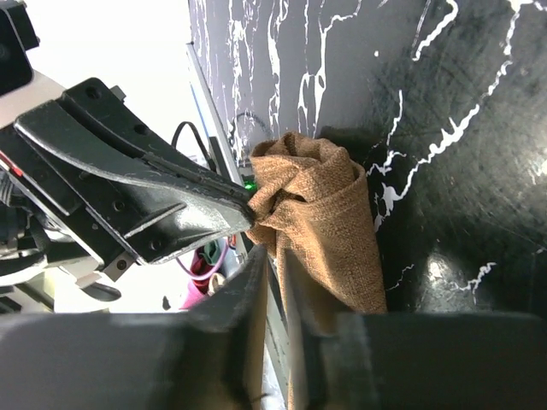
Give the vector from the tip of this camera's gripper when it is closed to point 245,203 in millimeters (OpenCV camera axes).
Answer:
(-13, -22, 6)

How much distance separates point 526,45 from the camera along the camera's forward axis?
0.229 feet

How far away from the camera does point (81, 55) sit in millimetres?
528

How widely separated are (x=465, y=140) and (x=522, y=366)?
0.073 meters

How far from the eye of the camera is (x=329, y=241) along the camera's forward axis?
0.424 feet

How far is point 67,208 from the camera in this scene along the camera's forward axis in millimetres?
174

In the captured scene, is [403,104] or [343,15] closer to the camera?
[403,104]

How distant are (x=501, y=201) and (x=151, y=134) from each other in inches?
6.42

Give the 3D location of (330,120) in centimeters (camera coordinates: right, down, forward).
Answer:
(2.5, -4.1, 15.6)

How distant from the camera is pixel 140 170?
0.160m

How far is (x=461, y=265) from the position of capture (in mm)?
99

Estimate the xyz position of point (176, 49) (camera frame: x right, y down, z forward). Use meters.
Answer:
(-0.175, -0.278, 0.578)

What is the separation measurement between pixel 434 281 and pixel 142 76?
62.5cm

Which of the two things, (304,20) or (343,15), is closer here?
(343,15)

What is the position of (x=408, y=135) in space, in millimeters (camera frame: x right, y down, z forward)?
(43, -24, 109)

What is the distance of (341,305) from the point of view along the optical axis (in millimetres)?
82

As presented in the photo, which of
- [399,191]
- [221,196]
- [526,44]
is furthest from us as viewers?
[221,196]

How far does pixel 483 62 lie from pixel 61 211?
0.193 m

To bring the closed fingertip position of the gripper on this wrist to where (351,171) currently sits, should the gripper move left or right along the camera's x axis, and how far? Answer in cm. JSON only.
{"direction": "right", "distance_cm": 3.0}

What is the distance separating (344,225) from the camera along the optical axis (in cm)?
12.6

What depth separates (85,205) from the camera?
0.181m

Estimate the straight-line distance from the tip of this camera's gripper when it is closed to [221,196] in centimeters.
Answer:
3.5

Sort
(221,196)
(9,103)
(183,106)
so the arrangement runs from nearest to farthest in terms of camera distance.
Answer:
(221,196)
(9,103)
(183,106)

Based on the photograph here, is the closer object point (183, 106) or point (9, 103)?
point (9, 103)

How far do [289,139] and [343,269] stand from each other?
0.070m

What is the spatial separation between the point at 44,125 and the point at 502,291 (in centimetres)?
19.6

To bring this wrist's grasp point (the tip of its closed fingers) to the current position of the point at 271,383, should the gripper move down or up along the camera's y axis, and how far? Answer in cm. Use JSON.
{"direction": "down", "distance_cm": 21.2}
